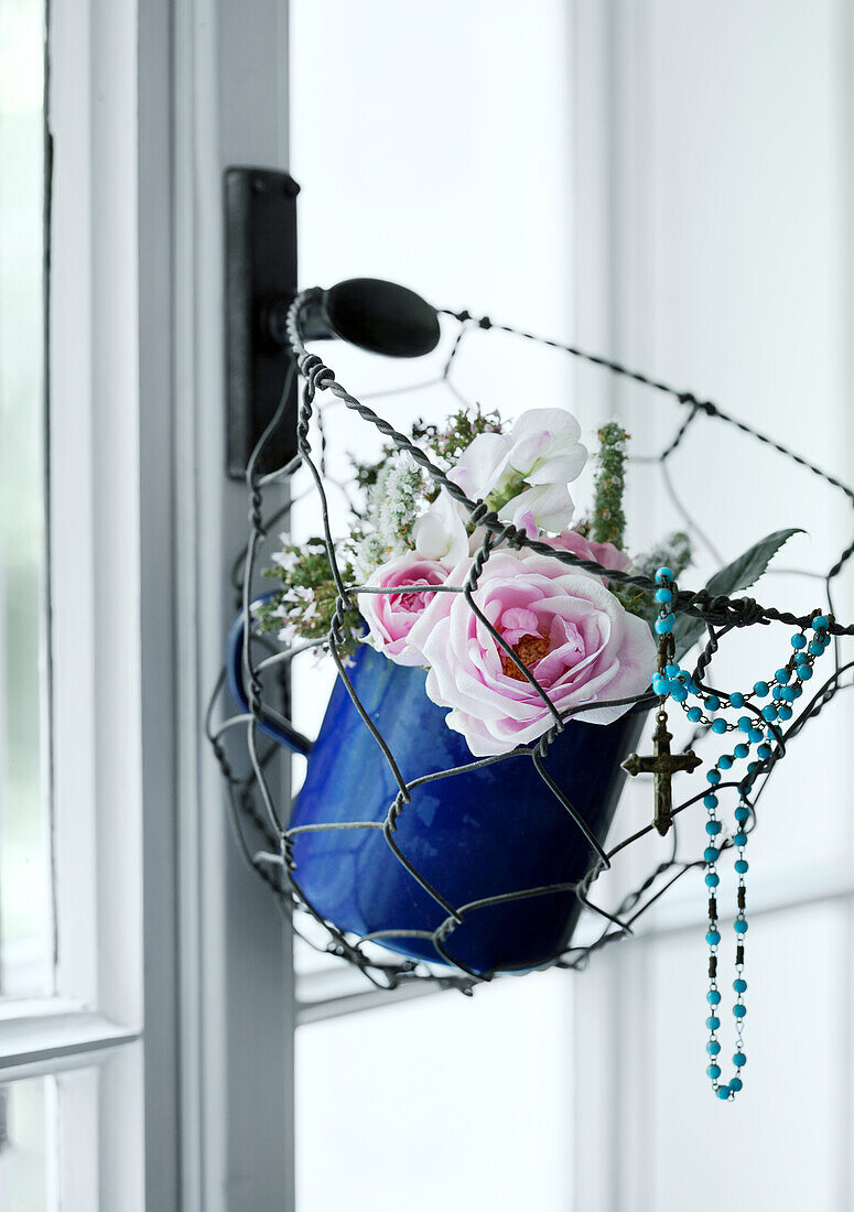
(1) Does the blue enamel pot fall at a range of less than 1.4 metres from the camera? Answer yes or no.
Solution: yes
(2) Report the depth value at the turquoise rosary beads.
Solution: 0.539 metres
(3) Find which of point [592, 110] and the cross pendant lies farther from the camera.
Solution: point [592, 110]
